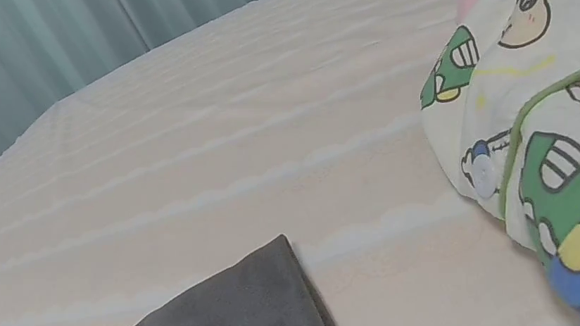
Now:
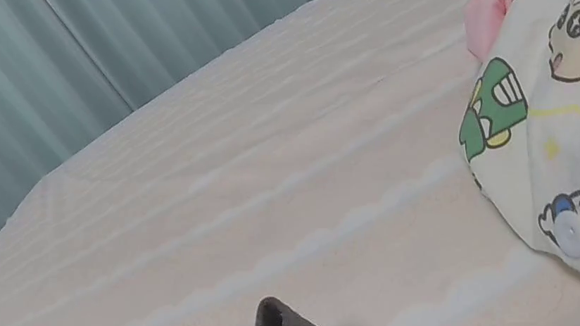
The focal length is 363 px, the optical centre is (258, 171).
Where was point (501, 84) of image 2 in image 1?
[460, 48]
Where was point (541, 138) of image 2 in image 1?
[475, 92]
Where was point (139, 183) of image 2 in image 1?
[145, 112]
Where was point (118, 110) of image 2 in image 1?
[135, 46]
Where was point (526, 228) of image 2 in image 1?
[454, 172]
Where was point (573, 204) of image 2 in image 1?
[488, 149]
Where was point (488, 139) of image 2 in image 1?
[438, 93]
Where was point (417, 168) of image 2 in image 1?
[385, 120]
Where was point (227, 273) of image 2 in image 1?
[204, 189]
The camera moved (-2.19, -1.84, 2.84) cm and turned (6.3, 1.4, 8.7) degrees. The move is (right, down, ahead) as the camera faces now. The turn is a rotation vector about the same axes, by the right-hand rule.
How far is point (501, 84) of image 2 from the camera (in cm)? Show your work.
In image 1: (460, 48)
Lens distortion: too large to triangulate
Depth ≈ 14.5 cm
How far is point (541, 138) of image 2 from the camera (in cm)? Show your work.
In image 1: (475, 92)
Lens distortion: too large to triangulate
Depth ≈ 11.4 cm
